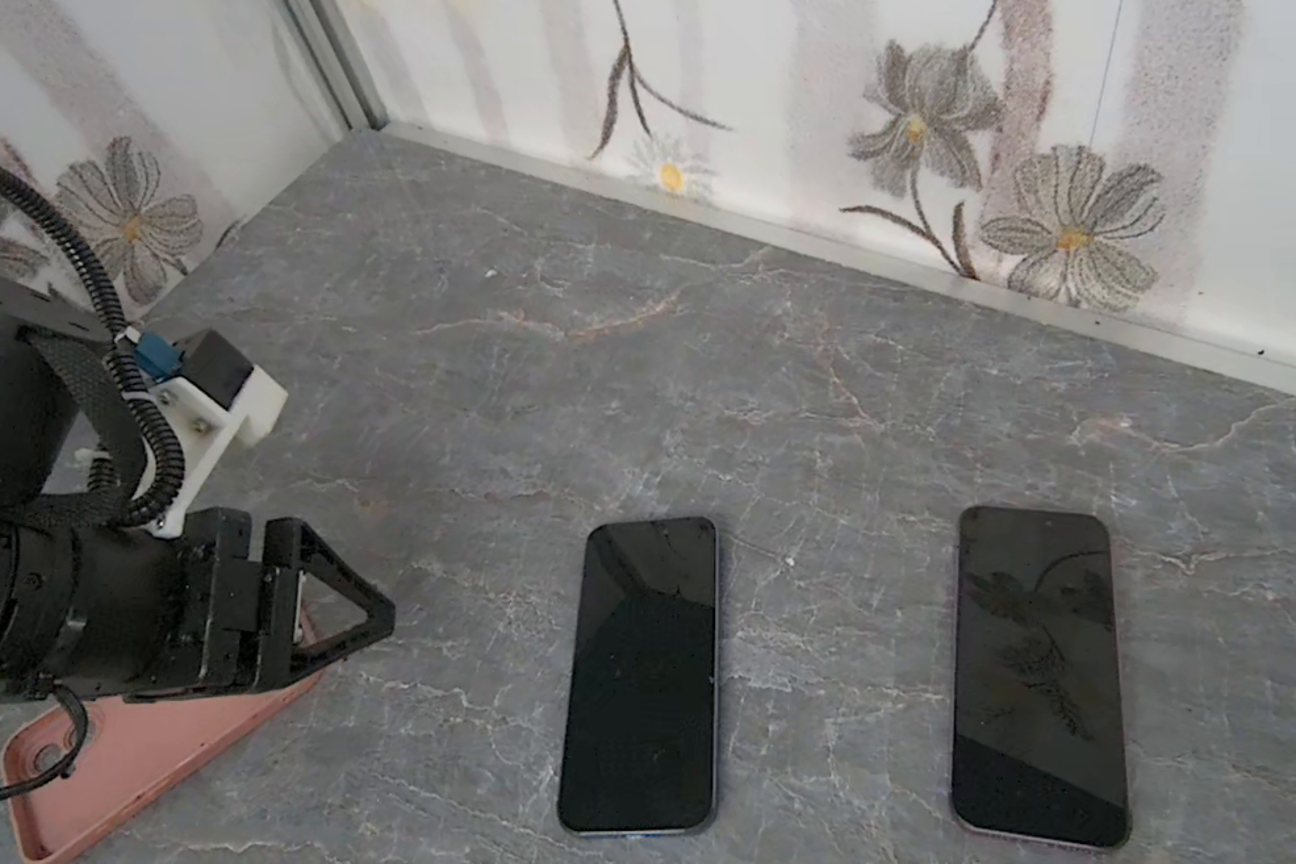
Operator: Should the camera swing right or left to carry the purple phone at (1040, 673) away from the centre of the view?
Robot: left
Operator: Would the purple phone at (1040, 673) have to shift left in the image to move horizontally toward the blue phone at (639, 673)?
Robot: yes
